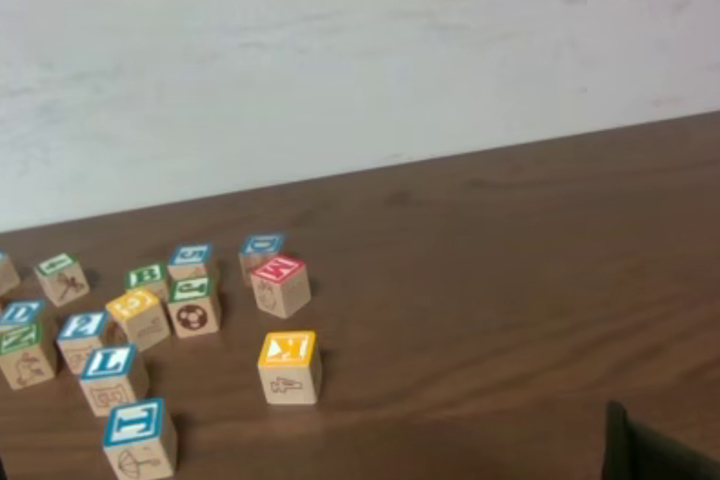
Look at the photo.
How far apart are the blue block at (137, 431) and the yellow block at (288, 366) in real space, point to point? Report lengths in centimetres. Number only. 8.7
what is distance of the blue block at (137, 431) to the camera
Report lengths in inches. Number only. 11.9
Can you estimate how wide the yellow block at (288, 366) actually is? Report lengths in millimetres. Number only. 35
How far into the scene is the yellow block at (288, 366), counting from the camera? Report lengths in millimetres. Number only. 330
